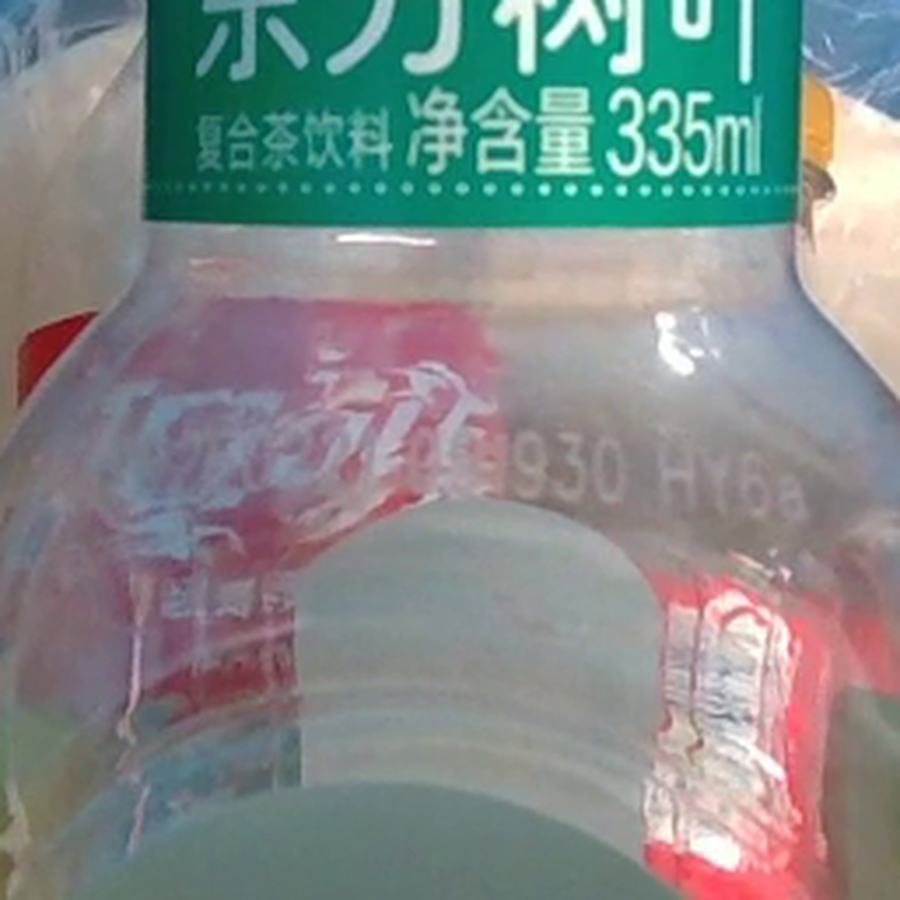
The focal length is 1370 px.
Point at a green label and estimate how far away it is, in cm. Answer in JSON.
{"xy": [481, 36], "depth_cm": 7.1}
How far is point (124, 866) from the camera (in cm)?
6.2
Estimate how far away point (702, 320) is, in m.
0.08
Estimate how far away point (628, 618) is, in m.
0.07
